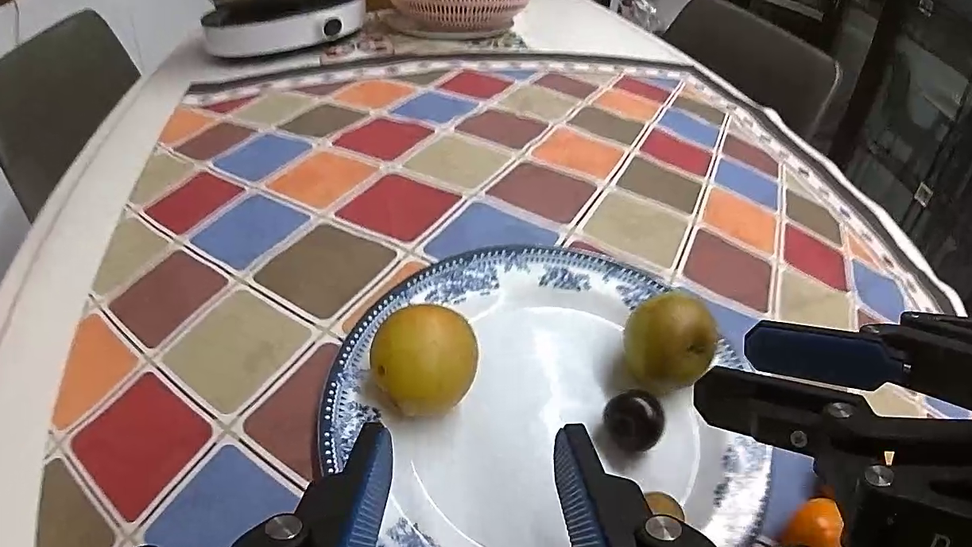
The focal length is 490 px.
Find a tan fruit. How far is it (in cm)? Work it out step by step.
Position in the image: (423, 355)
Edge pixels: (424, 304), (424, 415)
Size in the image = 415 - 304 = 111 px
Actual size: about 4.6 cm
Distance = focal length * actual size / size in the image = 490 * 4.6 / 111 = 20.3 cm
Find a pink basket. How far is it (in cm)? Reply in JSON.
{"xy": [440, 0], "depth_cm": 53.6}
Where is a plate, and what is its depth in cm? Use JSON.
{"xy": [471, 545], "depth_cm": 17.9}
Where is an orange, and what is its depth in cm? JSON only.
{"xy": [816, 528], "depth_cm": 16.2}
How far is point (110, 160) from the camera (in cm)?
37.7
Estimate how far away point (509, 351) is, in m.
0.248
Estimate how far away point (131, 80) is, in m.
0.622
